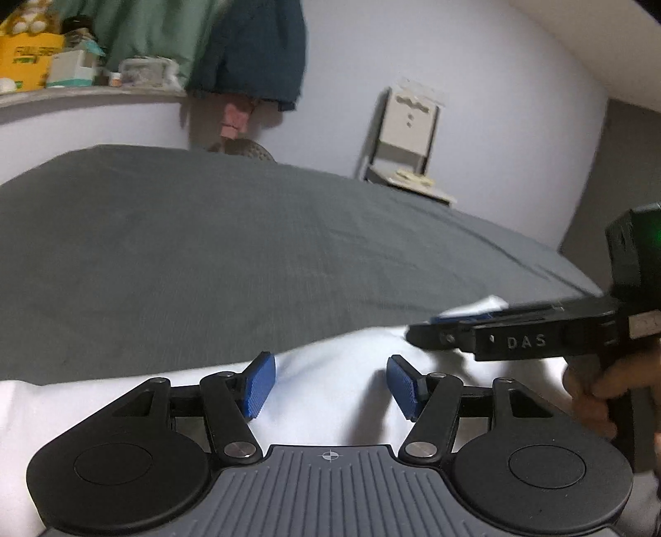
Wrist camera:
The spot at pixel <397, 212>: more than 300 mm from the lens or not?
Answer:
Yes
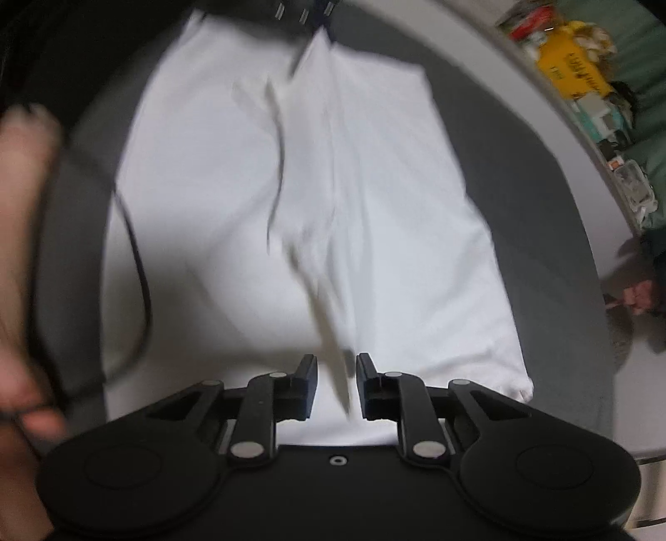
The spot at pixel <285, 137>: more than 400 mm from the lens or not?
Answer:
No
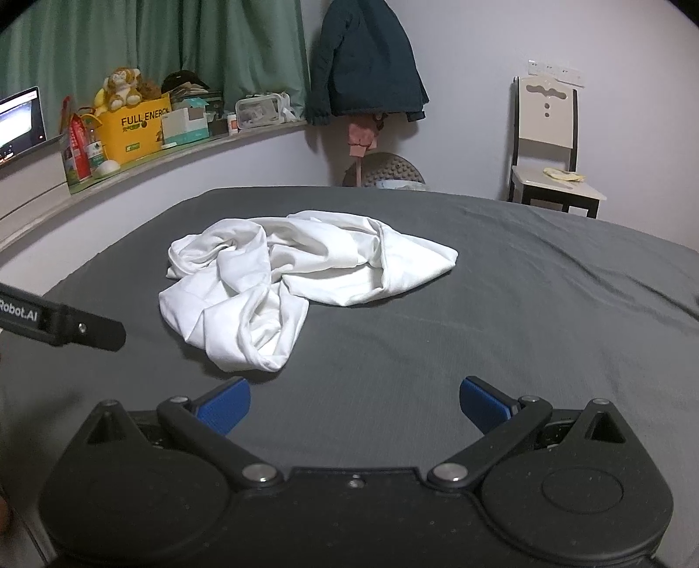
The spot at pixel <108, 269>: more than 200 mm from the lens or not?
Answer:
Yes
